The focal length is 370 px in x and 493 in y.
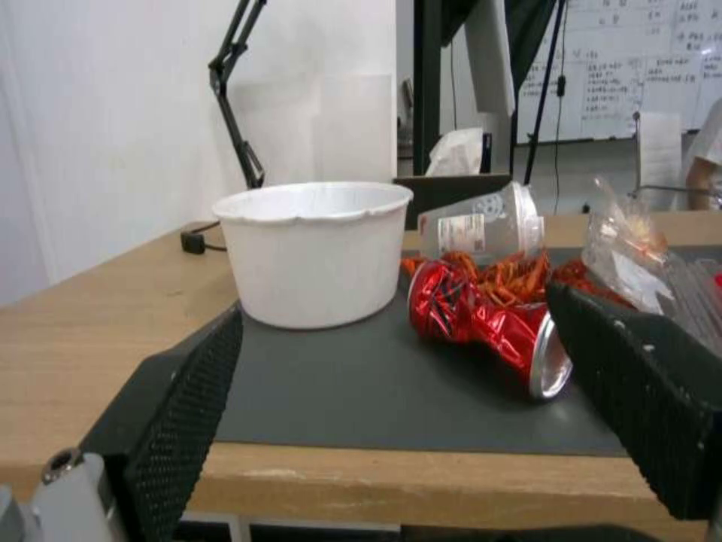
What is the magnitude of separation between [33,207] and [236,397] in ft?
3.03

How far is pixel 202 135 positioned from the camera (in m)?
0.82

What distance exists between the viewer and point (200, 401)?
0.302ft

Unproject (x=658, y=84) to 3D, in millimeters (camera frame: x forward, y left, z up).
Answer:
(2164, -1782, 867)

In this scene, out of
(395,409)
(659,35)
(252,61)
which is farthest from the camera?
(659,35)

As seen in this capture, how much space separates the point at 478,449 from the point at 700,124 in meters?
2.90

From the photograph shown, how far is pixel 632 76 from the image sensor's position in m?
2.17

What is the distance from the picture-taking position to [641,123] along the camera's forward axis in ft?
5.61

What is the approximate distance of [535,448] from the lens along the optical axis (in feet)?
0.73

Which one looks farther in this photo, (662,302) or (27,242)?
(27,242)

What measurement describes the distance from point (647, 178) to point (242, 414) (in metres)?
2.00

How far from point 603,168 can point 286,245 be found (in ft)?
9.12

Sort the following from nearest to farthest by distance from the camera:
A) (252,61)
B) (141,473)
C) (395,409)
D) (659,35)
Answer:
(141,473), (395,409), (252,61), (659,35)

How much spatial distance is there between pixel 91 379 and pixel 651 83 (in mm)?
2866

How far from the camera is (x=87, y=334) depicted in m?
0.39

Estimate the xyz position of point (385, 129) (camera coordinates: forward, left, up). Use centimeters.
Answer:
(74.0, -5.2, 22.3)

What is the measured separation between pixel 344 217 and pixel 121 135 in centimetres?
75.9

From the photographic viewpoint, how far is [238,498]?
0.719 feet

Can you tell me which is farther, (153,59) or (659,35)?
(659,35)

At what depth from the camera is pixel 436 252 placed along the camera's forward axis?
48.1 centimetres

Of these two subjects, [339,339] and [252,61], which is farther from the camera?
[252,61]

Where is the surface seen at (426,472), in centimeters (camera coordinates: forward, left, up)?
(21.3, -3.8, -8.4)

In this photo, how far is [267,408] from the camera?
0.27 m
